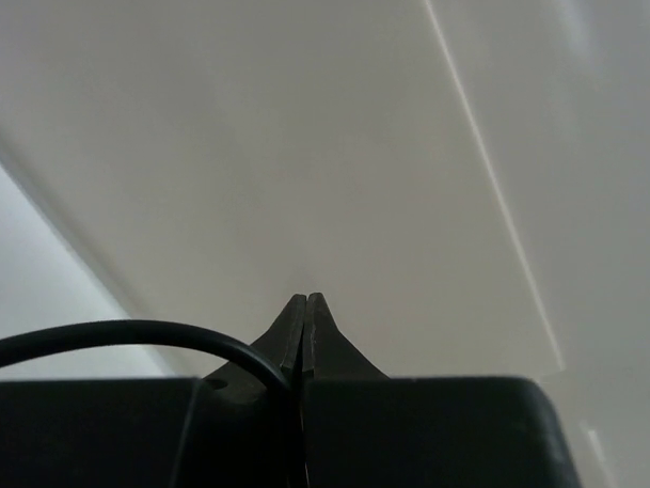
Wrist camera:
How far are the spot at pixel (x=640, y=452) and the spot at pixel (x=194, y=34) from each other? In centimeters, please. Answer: About 84cm
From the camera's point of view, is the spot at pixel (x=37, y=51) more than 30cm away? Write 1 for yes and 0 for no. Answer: 1
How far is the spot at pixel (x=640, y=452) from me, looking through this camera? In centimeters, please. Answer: About 63cm
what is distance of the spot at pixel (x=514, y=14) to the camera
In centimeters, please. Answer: About 40cm
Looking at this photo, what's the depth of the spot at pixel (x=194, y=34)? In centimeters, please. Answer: About 44cm
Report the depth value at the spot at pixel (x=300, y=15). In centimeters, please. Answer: About 42cm
